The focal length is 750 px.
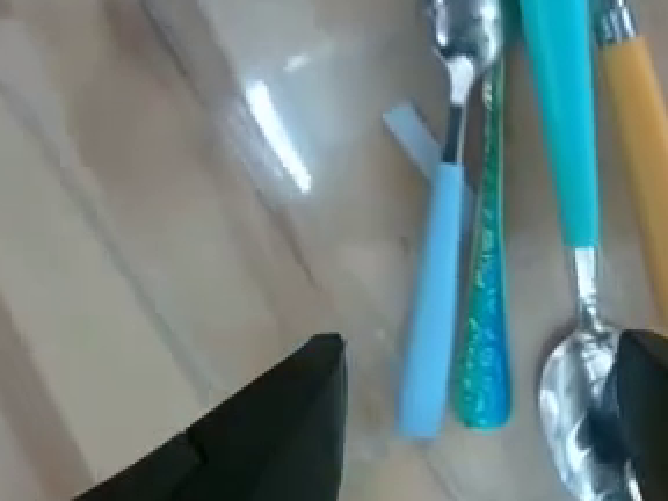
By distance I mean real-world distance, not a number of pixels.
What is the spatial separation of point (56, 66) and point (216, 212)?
67 mm

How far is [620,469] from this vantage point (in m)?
0.228

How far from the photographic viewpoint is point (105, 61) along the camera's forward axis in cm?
24.5

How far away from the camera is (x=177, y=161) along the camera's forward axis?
248 millimetres

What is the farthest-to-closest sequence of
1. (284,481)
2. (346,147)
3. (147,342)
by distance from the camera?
1. (147,342)
2. (346,147)
3. (284,481)

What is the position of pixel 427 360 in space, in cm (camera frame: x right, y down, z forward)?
(3.0, 3.4, 23.3)

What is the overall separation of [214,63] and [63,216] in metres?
0.071

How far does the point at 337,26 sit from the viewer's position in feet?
0.760

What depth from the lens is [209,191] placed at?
0.248m

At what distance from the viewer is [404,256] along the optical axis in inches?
9.49

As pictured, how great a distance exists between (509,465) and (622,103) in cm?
12.3

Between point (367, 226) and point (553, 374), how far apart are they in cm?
7.5

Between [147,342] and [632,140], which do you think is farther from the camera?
[147,342]

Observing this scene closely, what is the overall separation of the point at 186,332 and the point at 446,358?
8.7 centimetres

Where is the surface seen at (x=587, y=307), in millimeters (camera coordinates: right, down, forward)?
(80, 18, 229)

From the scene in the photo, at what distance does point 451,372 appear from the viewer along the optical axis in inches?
9.54

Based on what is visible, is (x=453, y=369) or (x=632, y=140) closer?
(x=632, y=140)

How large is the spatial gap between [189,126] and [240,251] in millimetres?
43

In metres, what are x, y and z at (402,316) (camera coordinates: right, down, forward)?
(0.023, 0.021, 0.245)

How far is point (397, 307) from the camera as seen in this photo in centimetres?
24.4

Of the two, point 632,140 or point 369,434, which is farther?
point 369,434

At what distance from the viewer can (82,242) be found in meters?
0.258

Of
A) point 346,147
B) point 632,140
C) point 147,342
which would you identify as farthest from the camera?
point 147,342
